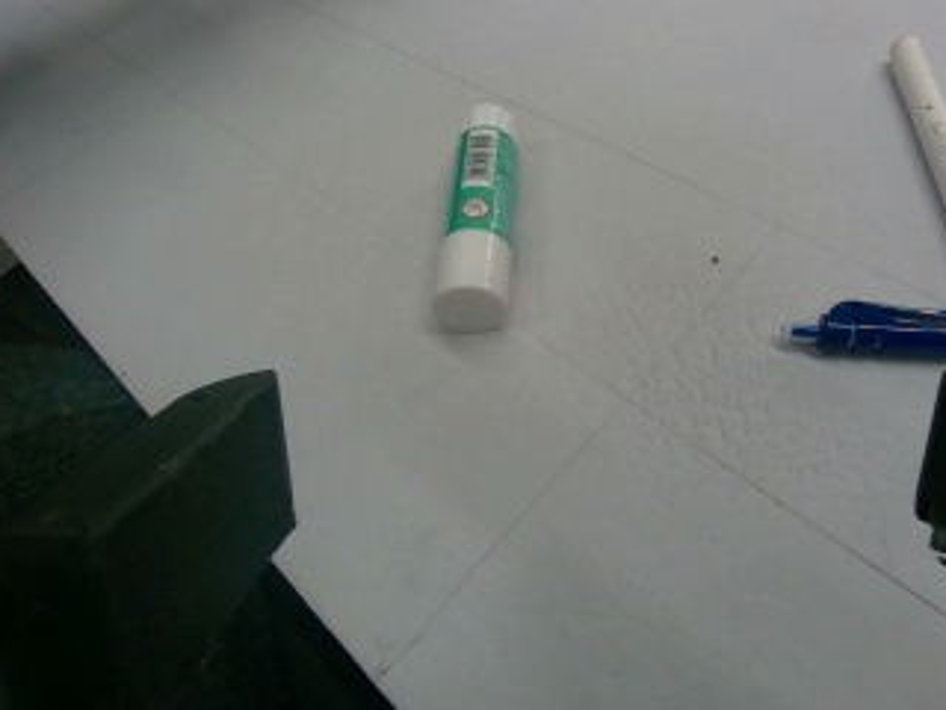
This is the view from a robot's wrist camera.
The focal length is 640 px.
Q1. check: width of the green-and-white glue stick at x=477, y=247 < 50mm? Return a boolean.
A1. True

Q2. What distance separates the blue pen at x=858, y=329 from the camera?
A2. I'd say 198mm.

Q3. How much distance lies between the green-and-white glue stick at x=477, y=247 and the blue pen at x=858, y=329, point to point?
A3. That's roughly 125mm.

